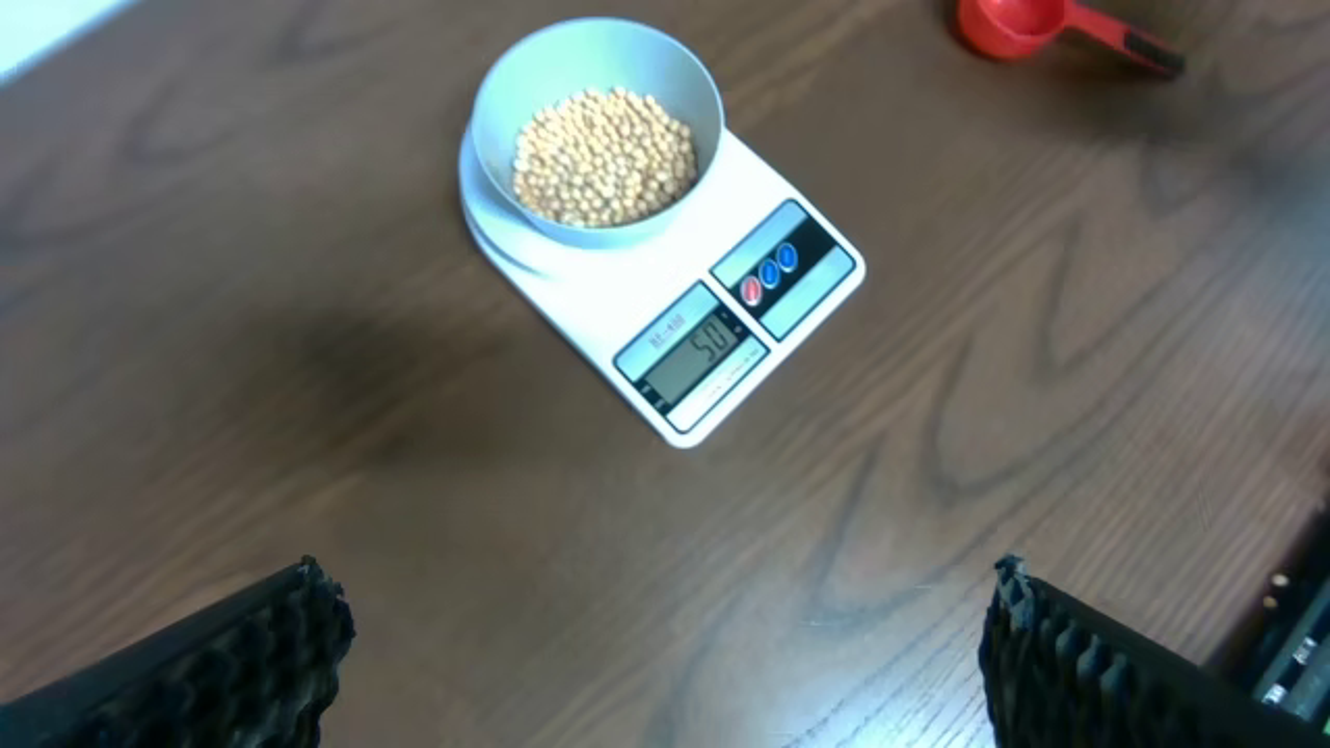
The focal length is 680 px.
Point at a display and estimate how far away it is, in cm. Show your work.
Pixel: (703, 350)
Edges: (656, 392), (726, 327)
Apparent span = √((726 - 656)² + (392 - 327)²) = 96 px
Physical span ≈ 5.2 cm
Distance = focal length · physical span / apparent span = 680 · 5.2 / 96 = 36.8 cm
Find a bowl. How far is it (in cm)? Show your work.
Pixel: (589, 52)
Edges: (515, 209), (681, 43)
Apparent span = √((681 - 515)² + (209 - 43)²) = 235 px
Physical span ≈ 11.7 cm
Distance = focal length · physical span / apparent span = 680 · 11.7 / 235 = 33.9 cm
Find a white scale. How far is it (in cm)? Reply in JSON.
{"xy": [686, 310], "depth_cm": 36.3}
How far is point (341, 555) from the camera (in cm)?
34.1
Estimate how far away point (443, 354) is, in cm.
37.3
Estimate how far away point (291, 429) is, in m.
0.358
